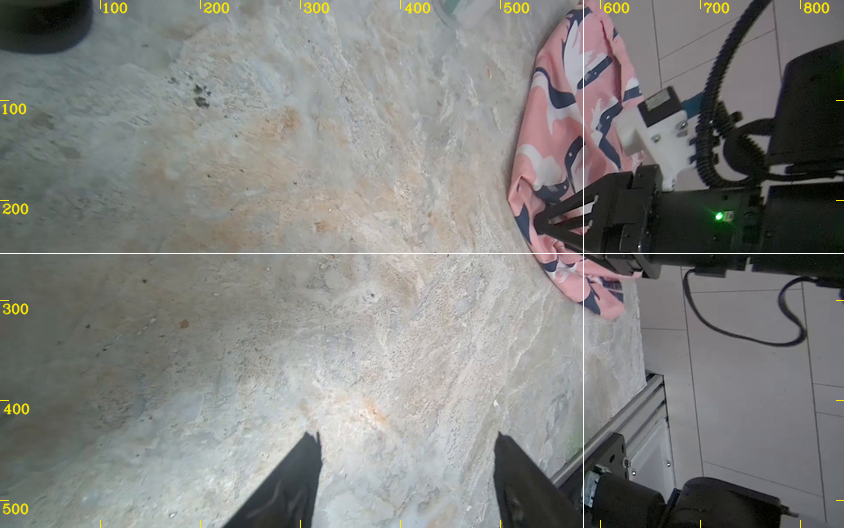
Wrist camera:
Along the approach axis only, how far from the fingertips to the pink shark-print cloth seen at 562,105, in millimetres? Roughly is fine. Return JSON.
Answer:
{"value_mm": 343}
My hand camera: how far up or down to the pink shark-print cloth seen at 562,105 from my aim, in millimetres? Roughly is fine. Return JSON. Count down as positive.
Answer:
{"down_mm": -105}
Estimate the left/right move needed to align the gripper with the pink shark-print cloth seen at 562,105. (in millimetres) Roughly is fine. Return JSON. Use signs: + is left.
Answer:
{"left_mm": -191}
